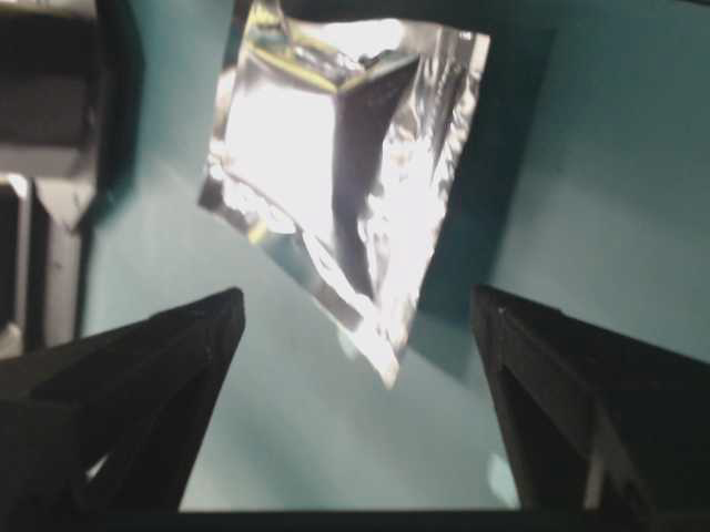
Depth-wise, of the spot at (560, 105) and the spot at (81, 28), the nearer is the spot at (560, 105).
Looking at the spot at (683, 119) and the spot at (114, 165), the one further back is the spot at (114, 165).
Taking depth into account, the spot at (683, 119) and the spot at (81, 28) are 42.6 cm apart.
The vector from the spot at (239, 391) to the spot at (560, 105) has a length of 23.7 cm.
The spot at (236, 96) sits 33.8 cm from the camera.
